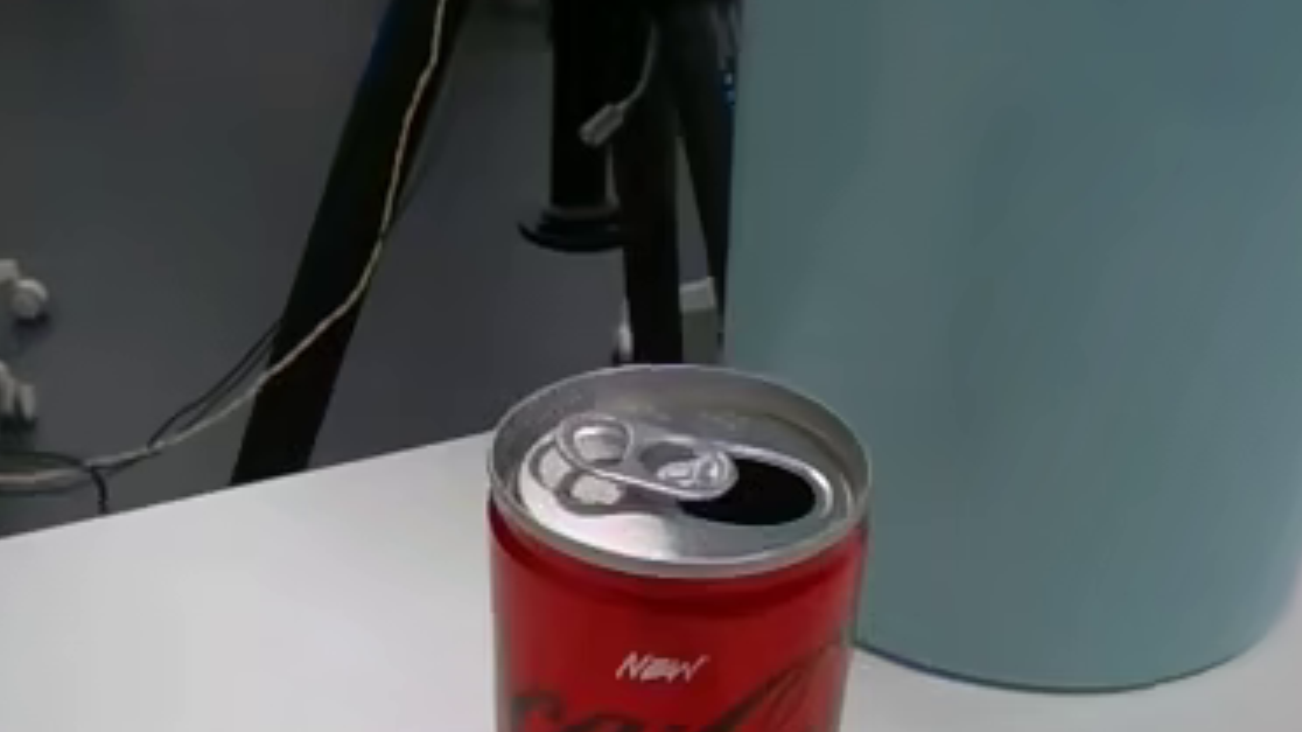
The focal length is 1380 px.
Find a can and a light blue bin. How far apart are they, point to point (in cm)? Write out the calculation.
Can: at (677, 719), depth ≈ 17.7 cm
Light blue bin: at (1125, 50), depth ≈ 22.7 cm
Offset across the image ≈ 12.8 cm
Depth offset = 22.7 − 17.7 = 5.0 cm
Distance = √(offset across the image² + depth offset²) = √(12.8² + 5.0²) = 13.7 cm
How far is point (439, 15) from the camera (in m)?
0.661
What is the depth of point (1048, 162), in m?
0.242
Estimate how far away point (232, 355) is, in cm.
225.8
